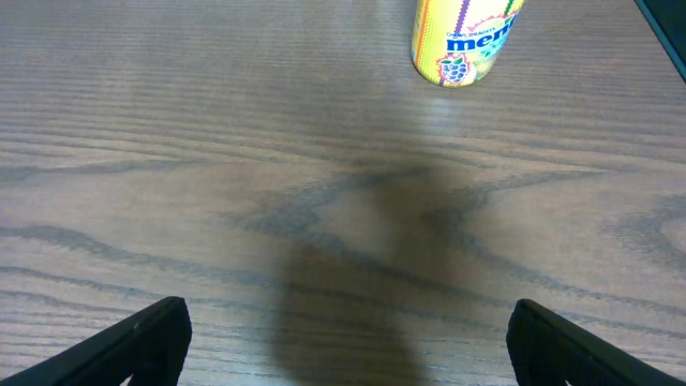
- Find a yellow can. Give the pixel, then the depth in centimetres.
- (463, 42), 19.6 centimetres
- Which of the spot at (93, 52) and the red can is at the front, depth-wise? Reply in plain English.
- I can't spot any red can.
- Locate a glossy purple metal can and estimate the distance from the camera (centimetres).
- There isn't a glossy purple metal can in this view.
